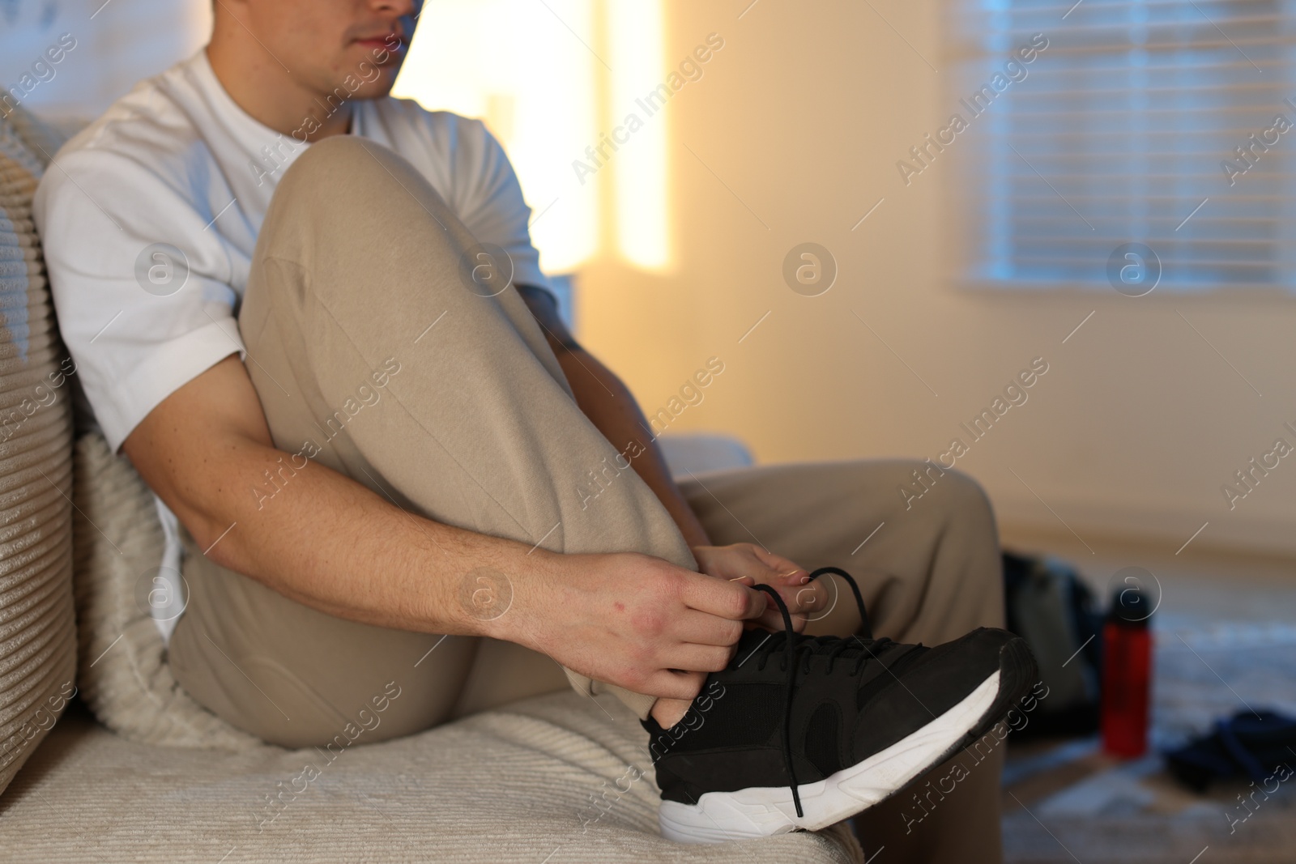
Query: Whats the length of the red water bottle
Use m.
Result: 0.23 metres
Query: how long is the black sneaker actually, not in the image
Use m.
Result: 0.31 metres
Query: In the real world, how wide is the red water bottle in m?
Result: 0.06 metres
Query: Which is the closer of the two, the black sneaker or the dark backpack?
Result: the black sneaker
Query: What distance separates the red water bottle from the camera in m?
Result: 2.37 metres
